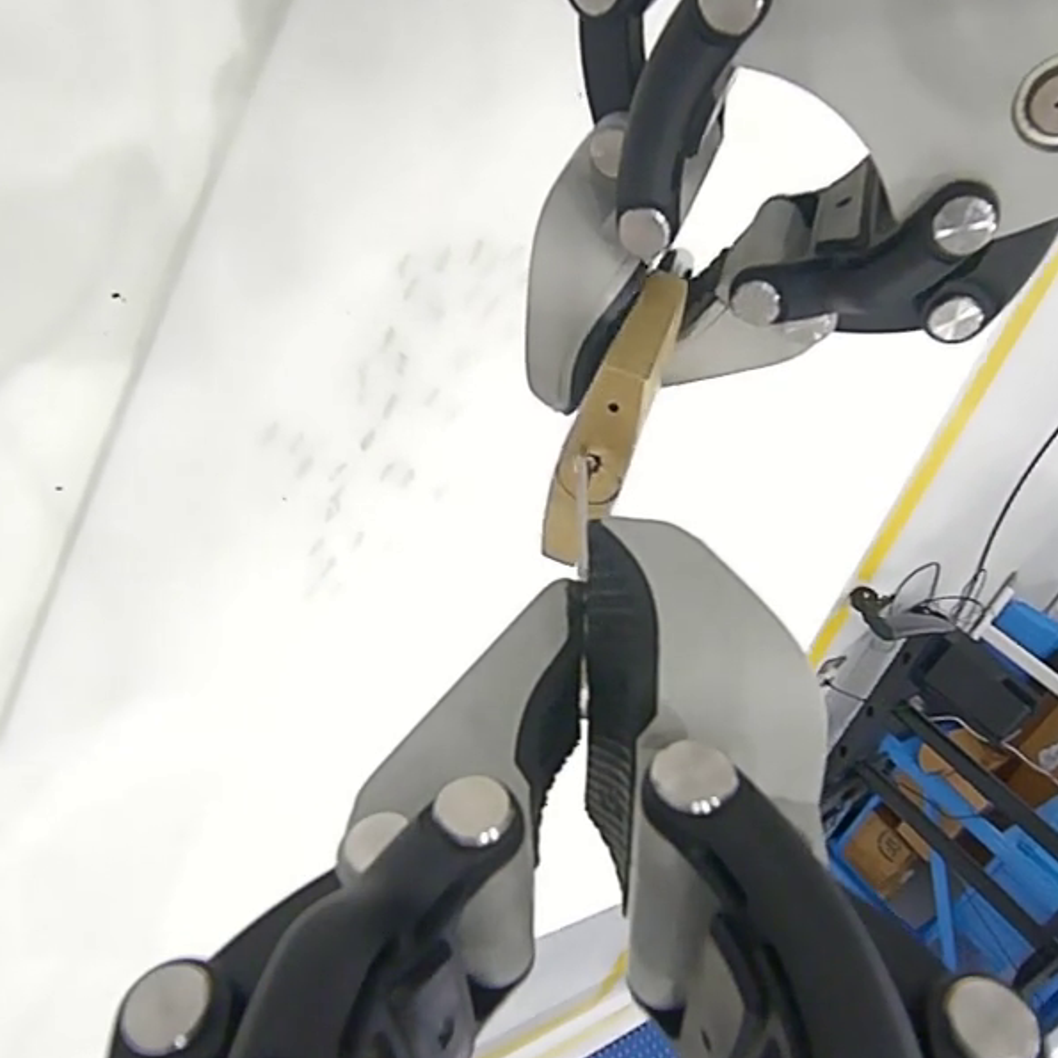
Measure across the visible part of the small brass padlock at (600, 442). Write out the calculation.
Physical span ≈ 5.5 cm
Opposite edges: (556, 561), (668, 265)
Apparent span = sqrt((668 - 556)^2 + (561 - 265)^2) = 316 px
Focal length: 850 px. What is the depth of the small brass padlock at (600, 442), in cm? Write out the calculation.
Depth = focal length * physical span / apparent span = 850 * 5.5 / 316 = 14.8 cm
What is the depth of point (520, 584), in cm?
38.1
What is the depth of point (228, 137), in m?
0.214
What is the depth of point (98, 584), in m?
0.272
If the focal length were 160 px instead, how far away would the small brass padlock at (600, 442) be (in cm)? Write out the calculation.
Depth = focal length * physical span / apparent span = 160 * 5.5 / 316 = 2.8 cm
